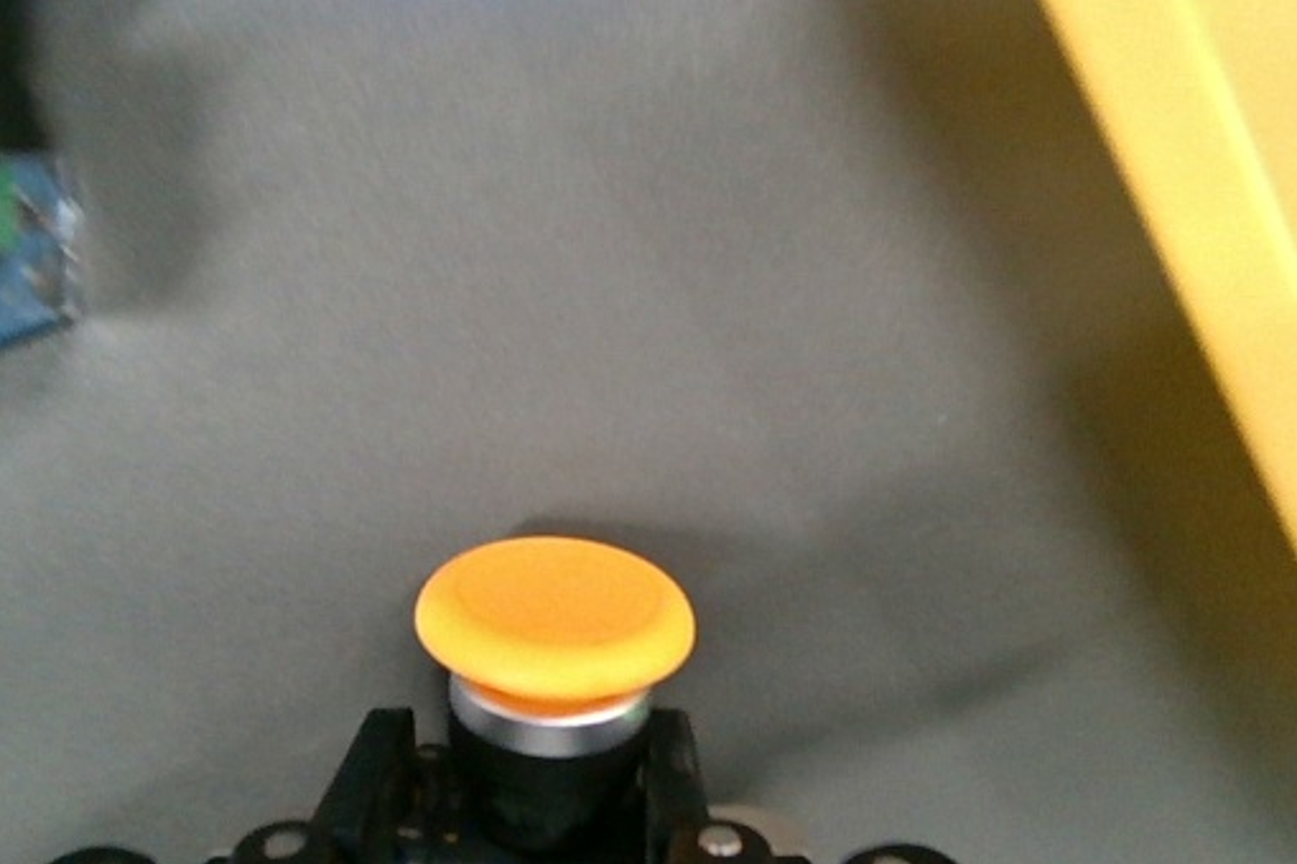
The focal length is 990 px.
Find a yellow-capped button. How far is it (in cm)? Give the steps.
Location: (554, 625)
Endpoints: (416, 624), (694, 624)
Size in the image = 694 − 416 = 278 px
Physical size ≈ 4.0 cm
Depth = focal length × physical size / size in the image = 990 × 4.0 / 278 = 14.2 cm
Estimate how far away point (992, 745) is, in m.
0.175
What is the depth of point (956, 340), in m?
0.154
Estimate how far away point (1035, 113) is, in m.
0.145
